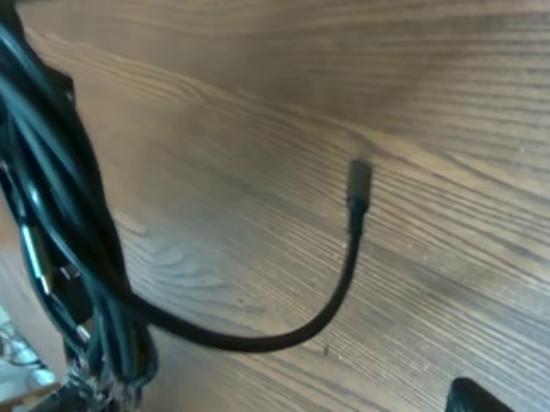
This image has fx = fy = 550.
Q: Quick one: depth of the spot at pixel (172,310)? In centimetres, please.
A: Depth: 54cm.
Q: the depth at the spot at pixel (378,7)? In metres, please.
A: Roughly 0.37m.
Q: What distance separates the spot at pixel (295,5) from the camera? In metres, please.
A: Roughly 0.43m.
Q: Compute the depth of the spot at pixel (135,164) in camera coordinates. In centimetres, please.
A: Its depth is about 59cm.
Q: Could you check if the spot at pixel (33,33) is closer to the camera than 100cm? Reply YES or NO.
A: YES
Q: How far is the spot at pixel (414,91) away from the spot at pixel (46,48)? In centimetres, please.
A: The distance is about 59cm.
